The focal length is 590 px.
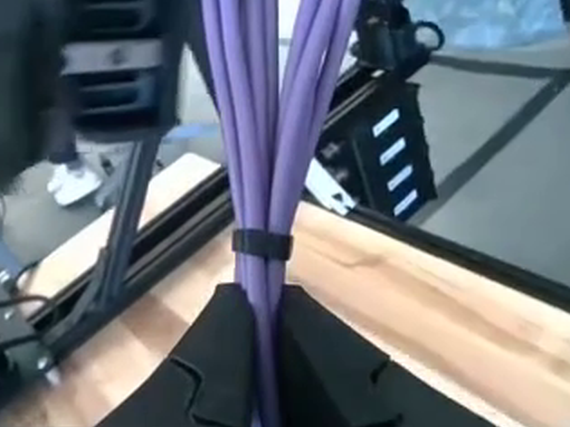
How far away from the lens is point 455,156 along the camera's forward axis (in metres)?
2.128

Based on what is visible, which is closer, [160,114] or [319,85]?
[319,85]

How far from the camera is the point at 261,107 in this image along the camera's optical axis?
9.7 cm

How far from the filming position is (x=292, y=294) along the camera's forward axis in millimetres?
99

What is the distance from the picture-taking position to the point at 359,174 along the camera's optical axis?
2.508 ft

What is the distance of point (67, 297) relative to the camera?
0.610m

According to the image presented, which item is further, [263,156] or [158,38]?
[158,38]

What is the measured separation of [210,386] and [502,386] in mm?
393

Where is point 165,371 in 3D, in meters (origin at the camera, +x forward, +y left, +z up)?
(0.071, 0.015, -0.020)

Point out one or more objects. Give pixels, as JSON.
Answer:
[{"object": "black tie", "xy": [263, 243]}]

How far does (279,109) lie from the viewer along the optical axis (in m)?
0.099

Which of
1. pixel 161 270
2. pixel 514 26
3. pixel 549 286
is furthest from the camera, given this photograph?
pixel 514 26

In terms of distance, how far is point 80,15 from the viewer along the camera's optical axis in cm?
18.6

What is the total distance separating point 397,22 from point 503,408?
0.511 meters

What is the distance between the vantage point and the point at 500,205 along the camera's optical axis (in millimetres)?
1860

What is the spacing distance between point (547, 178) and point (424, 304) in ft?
5.152

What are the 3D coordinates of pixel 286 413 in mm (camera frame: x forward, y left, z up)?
(86, 0, -29)

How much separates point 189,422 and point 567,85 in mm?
2449
